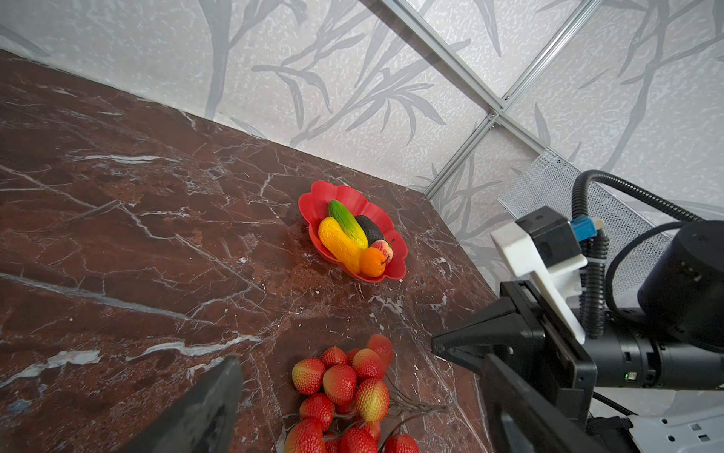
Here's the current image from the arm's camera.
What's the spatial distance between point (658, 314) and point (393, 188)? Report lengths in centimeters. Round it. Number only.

75

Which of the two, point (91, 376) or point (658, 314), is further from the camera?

point (91, 376)

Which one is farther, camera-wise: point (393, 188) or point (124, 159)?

point (393, 188)

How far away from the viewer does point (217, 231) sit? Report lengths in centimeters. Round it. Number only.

39

